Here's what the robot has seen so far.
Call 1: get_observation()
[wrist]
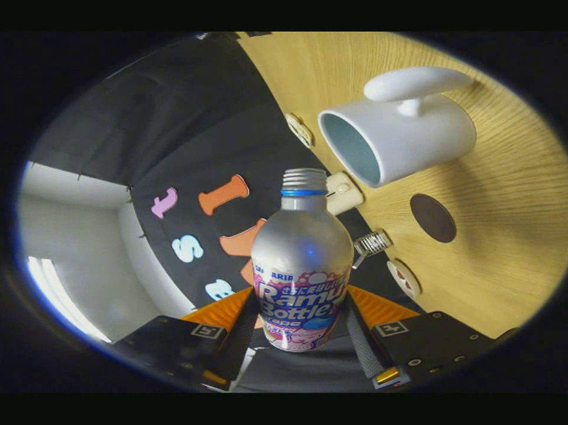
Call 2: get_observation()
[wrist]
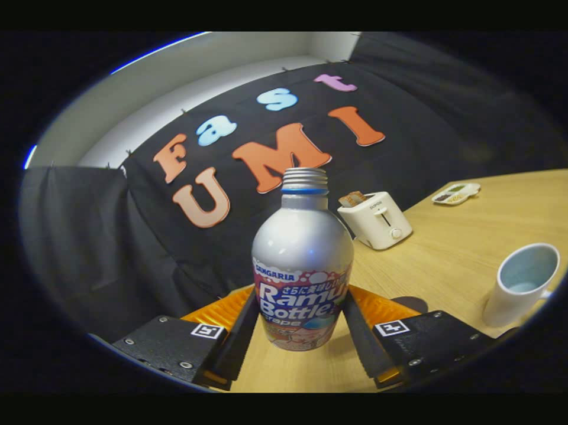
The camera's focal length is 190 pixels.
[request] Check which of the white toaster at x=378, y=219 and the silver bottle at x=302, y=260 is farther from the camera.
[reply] the white toaster
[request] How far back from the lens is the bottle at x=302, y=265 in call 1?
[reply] 9.8cm
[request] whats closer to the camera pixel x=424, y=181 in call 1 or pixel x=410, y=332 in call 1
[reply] pixel x=410, y=332 in call 1
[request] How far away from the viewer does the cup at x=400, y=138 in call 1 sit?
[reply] 10.1cm
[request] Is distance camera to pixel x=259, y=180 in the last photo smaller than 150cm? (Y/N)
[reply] Y
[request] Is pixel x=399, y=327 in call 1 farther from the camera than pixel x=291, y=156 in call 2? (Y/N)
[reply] N
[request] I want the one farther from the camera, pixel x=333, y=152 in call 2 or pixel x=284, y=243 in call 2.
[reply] pixel x=333, y=152 in call 2
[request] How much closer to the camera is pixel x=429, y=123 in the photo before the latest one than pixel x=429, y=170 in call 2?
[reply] 61.0cm
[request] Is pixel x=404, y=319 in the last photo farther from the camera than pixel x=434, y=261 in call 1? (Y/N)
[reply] N
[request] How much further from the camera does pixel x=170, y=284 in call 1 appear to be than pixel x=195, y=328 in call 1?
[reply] 111.5cm
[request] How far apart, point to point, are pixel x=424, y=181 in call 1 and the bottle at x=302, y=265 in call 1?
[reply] 25.0cm
